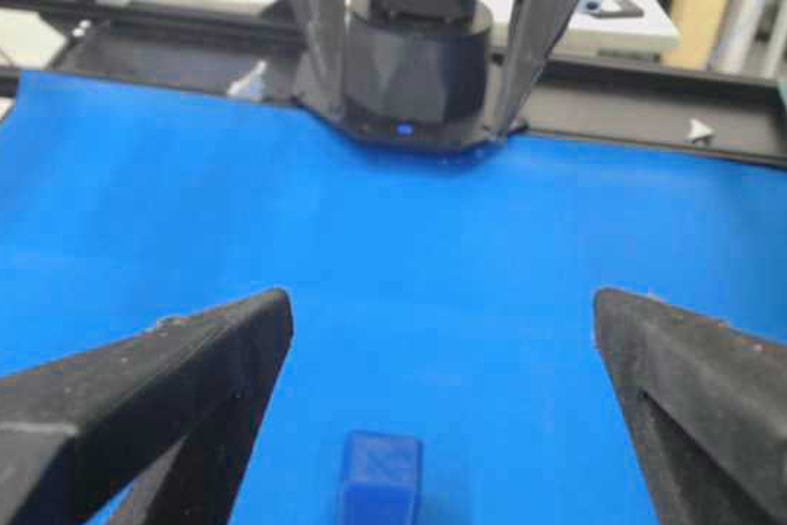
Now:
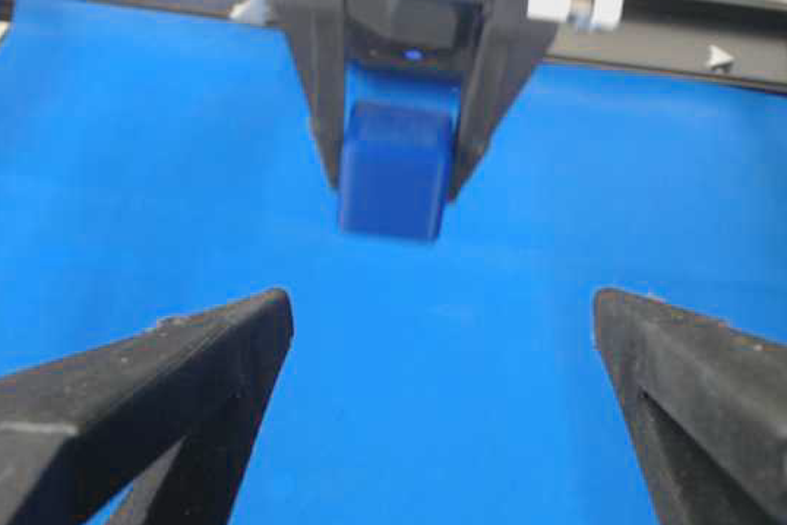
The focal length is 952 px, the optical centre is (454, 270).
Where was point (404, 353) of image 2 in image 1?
[395, 417]
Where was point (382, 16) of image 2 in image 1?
[373, 92]
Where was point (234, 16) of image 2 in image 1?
[232, 93]
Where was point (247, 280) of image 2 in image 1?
hidden
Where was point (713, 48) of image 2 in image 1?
[693, 122]
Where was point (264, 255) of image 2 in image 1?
hidden
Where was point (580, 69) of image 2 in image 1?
[565, 142]
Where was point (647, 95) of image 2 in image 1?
[630, 167]
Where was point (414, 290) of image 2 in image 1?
[405, 355]
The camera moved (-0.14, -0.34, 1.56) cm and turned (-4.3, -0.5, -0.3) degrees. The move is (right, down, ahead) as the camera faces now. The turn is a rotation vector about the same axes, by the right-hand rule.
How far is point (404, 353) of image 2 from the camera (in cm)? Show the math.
In image 1: (395, 417)
Lens distortion: small
Corrected for the turn = (395, 417) rotated by (4.3, 0.5, 0.3) degrees = (403, 344)
Disparity in y = 344 - 353 = -9 px, too small to triangulate
Depth ~ 52.6 cm
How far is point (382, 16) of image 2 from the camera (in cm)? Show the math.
In image 1: (373, 92)
Lens distortion: small
Corrected for the turn = (373, 92) rotated by (4.3, 0.5, 0.3) degrees = (381, 17)
Disparity in x = 381 - 382 = -1 px, too small to triangulate
Depth ~ 74.5 cm
